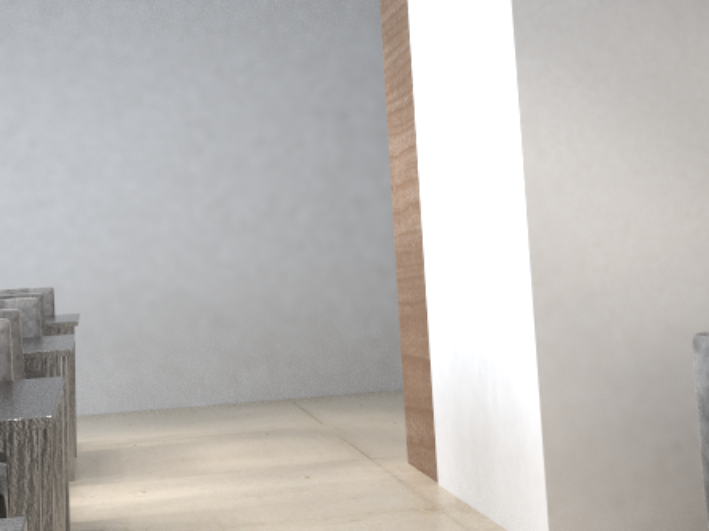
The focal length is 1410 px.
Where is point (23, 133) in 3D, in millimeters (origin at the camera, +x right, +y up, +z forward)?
(-1904, 759, 8120)

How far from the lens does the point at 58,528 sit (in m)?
4.07

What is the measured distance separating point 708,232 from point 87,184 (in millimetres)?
4880

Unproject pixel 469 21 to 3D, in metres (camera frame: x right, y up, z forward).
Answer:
(0.36, 0.76, 4.37)

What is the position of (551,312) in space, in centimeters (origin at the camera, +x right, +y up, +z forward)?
(55, -13, 396)

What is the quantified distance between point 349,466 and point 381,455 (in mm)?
275

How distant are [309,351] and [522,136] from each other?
4622 mm

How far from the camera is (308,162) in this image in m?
8.42

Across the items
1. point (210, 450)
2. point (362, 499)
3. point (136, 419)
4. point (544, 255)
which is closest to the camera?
point (544, 255)

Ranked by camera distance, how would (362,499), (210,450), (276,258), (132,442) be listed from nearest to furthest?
(362,499) < (210,450) < (132,442) < (276,258)

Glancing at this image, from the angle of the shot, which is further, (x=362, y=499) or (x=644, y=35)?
(x=362, y=499)

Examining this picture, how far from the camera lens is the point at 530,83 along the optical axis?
3.95m

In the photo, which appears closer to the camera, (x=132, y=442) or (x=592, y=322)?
(x=592, y=322)

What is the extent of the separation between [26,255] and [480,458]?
4.24m

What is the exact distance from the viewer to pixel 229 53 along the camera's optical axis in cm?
833

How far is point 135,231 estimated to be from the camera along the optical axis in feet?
27.0

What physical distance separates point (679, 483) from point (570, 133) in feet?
3.34

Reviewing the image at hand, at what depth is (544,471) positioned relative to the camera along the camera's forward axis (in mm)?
3958

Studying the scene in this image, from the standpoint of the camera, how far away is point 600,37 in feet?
13.1

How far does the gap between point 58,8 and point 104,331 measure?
189 cm

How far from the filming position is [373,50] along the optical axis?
8486 mm

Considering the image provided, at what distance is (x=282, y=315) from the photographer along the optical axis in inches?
331

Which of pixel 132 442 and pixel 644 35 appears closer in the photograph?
pixel 644 35
